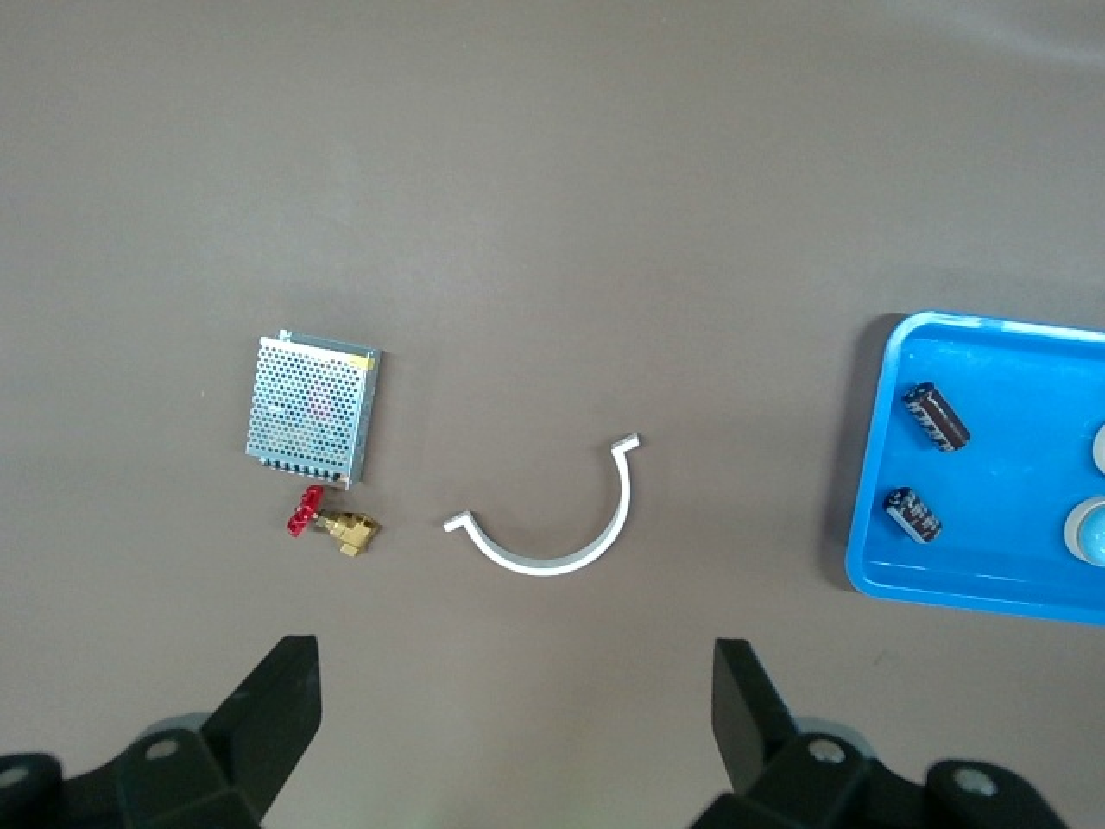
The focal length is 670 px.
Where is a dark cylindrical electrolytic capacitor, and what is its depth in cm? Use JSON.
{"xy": [926, 405], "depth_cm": 58.6}
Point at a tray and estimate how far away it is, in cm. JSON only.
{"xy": [1022, 384], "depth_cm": 60.8}
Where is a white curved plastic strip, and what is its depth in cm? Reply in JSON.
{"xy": [508, 560], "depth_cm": 63.1}
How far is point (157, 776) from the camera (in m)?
0.098
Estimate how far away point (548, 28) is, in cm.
58.2
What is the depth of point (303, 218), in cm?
61.2
